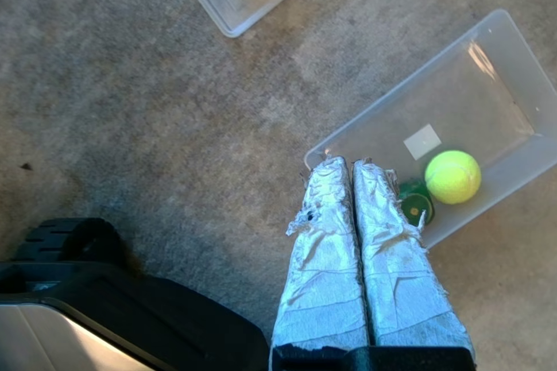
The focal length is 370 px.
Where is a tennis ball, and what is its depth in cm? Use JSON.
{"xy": [452, 177], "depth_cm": 43.5}
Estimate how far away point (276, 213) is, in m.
0.514
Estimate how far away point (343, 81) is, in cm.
47.1
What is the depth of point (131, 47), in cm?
47.1
